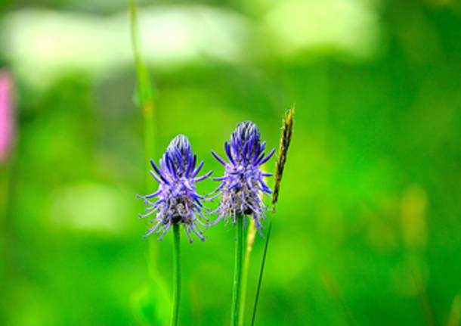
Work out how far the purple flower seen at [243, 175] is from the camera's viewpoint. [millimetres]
The estimated depth of the purple flower seen at [243, 175] from the camera is 319 mm.
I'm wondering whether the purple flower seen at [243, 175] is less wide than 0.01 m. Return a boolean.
false
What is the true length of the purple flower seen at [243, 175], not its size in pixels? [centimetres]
At full length, the purple flower seen at [243, 175] measures close to 4.3 cm.
